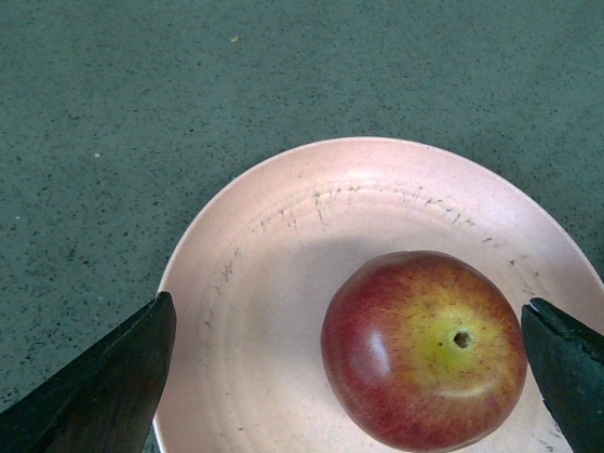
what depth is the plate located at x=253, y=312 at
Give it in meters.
0.218
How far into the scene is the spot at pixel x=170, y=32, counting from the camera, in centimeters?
33.6
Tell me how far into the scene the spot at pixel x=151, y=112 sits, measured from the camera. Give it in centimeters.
28.9
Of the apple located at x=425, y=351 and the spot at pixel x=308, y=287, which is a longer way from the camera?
spot at pixel x=308, y=287
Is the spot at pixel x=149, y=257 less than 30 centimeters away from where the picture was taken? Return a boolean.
true
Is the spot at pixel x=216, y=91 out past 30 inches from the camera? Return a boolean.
false
